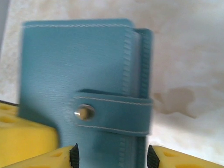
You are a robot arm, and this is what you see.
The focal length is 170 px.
Say how far the tool tip is from the closing strap at pixel (116, 113). Reply in plain English. It's 2.2 centimetres.
